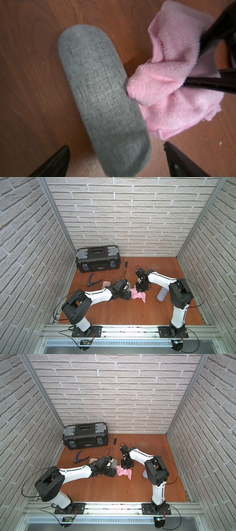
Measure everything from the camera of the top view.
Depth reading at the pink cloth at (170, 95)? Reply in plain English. The pink cloth at (170, 95) sits 10 cm from the camera.
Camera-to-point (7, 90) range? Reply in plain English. Looking through the camera, point (7, 90) is about 11 cm away.
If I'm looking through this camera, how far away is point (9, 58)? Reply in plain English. The scene depth at point (9, 58) is 11 cm.
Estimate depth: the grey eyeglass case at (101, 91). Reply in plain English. Measured from the camera, the grey eyeglass case at (101, 91) is 9 cm away.
